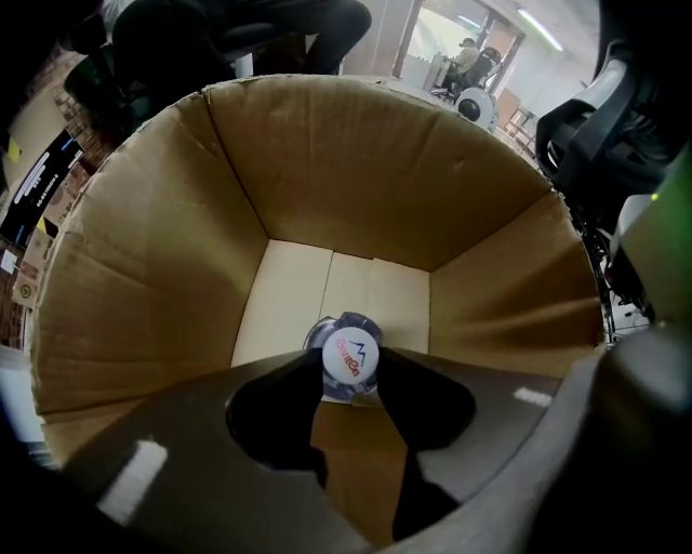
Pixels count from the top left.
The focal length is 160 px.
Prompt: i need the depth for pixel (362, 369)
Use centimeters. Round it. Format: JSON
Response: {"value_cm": 8}

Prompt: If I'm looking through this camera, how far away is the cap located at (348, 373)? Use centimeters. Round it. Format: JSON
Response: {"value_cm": 8}

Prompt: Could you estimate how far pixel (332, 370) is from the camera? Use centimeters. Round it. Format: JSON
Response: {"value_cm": 8}

